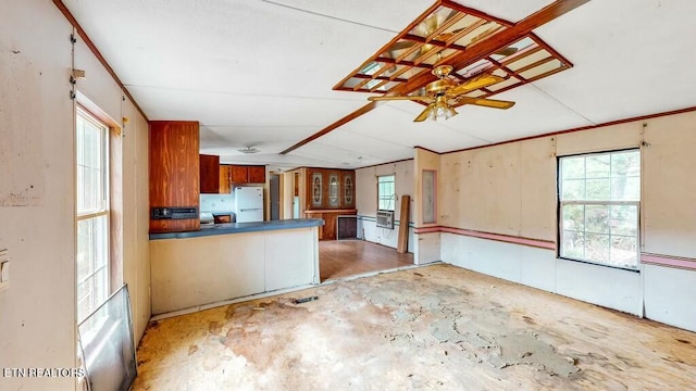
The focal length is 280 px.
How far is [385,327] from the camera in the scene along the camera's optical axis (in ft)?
9.69

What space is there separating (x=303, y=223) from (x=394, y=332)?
2036mm

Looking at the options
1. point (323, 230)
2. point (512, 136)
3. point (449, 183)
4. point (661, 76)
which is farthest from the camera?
point (323, 230)

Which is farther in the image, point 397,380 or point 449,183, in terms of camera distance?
point 449,183

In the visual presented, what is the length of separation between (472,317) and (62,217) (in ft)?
11.7

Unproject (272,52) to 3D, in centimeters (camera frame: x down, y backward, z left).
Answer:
(-98, -192, 52)

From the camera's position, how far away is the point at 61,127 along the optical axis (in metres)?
1.28

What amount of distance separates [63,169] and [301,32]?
1.42 meters

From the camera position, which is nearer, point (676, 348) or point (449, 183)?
point (676, 348)

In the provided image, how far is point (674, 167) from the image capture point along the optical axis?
9.73 feet

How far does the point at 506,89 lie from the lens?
2771 millimetres

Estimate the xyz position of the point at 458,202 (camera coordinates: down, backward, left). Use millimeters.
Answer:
(137, -5445, -2143)

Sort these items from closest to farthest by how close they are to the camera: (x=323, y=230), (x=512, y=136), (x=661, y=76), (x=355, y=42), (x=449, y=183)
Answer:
(x=355, y=42) → (x=661, y=76) → (x=512, y=136) → (x=449, y=183) → (x=323, y=230)

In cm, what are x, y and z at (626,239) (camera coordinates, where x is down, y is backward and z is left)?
(53, -335, -333)

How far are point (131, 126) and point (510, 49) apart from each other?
319 centimetres

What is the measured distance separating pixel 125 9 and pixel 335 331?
9.53 ft

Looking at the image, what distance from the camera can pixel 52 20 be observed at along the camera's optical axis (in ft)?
4.06

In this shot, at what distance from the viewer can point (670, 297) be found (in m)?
3.00

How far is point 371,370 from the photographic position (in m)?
2.24

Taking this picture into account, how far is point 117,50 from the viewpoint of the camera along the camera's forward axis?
1756 millimetres

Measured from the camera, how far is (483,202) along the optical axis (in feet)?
16.3

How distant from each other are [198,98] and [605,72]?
11.7 ft

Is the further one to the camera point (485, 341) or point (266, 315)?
point (266, 315)
